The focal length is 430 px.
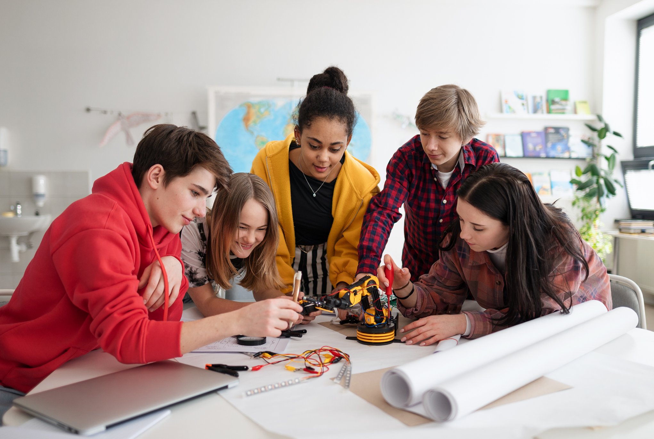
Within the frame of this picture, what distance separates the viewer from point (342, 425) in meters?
0.78

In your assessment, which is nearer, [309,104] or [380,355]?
[380,355]

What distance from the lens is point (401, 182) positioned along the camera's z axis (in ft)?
6.20

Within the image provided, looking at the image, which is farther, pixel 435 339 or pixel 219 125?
pixel 219 125

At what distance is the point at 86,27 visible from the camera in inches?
159

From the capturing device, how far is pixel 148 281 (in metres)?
1.18

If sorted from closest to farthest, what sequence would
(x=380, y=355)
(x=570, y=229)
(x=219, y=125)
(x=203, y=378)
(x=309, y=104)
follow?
(x=203, y=378), (x=380, y=355), (x=570, y=229), (x=309, y=104), (x=219, y=125)

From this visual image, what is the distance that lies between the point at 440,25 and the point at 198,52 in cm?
245

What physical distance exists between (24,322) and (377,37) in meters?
4.09

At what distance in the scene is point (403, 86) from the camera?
14.4ft

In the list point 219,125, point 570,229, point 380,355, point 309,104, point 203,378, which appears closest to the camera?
point 203,378

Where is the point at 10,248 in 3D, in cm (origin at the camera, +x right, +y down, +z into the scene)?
(-294, 27, 400)

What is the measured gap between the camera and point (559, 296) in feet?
4.26

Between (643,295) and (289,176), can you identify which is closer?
(289,176)

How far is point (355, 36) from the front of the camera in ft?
14.2

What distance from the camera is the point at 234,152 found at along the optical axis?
416cm

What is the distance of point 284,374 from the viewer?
3.34 feet

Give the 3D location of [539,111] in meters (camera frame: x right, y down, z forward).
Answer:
(2.25, -1.14, 4.54)

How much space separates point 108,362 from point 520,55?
4.76 metres

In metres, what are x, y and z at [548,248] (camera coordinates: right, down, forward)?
(0.68, 0.09, 1.31)

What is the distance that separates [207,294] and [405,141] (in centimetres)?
327

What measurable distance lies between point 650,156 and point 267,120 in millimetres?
3944

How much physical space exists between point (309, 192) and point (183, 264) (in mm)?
692
